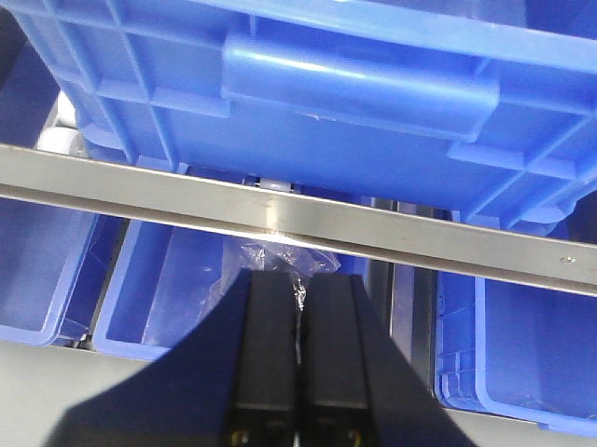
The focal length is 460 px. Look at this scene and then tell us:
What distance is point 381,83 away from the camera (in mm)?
175

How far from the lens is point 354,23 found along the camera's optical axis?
6.17 inches

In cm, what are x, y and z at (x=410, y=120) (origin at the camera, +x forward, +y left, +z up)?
(18.5, -4.9, 3.3)

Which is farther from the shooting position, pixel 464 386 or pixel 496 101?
pixel 464 386

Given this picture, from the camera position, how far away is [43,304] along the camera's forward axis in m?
0.733

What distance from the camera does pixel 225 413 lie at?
66mm

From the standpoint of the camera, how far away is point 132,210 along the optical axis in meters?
0.369

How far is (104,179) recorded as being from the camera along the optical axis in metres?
0.317

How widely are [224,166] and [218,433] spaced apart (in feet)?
0.803

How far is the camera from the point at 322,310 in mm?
101

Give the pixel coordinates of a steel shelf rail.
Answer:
(279, 215)

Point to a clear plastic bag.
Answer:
[265,261]

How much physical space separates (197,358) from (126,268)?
0.612 meters

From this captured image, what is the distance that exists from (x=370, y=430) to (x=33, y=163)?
12.17 inches

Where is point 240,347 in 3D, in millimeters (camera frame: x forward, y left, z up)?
(85, 9, -27)

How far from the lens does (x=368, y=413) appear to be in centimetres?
7.4

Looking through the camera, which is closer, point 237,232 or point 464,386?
point 237,232

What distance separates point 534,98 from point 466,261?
198 mm

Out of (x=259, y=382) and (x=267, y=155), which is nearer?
(x=259, y=382)
